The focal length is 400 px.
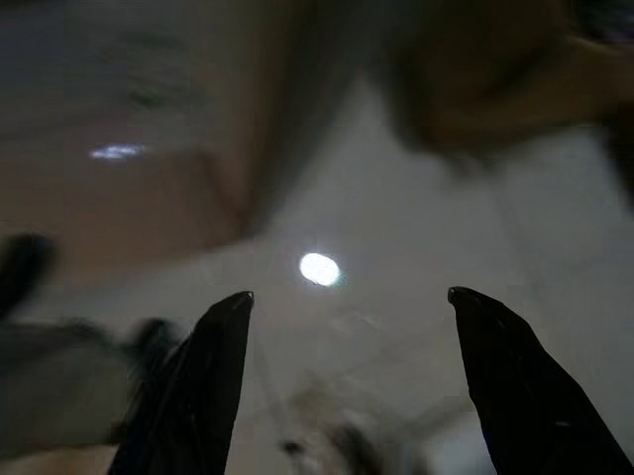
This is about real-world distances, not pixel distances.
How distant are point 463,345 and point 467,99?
81.1 cm

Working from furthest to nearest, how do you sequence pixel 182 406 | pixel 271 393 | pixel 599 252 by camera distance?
pixel 599 252 → pixel 271 393 → pixel 182 406

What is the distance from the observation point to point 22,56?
87.6 centimetres

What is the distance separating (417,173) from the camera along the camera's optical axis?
0.870m

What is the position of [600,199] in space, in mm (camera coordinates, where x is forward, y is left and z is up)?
(952, -673, 76)

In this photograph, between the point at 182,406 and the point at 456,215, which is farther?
the point at 456,215

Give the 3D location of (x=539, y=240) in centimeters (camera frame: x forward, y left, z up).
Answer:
(89.3, -49.5, -2.1)

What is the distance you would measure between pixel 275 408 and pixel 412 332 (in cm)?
30.2

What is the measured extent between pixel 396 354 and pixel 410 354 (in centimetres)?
3.0

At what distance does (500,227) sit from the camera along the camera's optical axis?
881 millimetres

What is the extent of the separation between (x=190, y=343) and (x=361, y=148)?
80.4 cm

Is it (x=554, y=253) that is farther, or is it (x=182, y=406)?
(x=554, y=253)

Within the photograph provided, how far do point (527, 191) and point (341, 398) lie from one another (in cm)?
61.6

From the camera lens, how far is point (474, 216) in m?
0.875

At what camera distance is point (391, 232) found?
835 mm

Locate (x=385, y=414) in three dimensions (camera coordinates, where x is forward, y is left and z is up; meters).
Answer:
(0.755, -0.129, -0.345)

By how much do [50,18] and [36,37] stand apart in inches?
2.02

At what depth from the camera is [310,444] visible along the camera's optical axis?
716 millimetres

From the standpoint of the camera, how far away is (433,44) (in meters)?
0.794

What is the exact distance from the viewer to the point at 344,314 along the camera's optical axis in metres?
0.786

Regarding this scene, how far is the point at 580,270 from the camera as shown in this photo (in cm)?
90.1

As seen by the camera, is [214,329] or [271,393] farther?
[271,393]

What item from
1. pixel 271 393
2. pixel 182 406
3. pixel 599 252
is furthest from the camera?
pixel 599 252
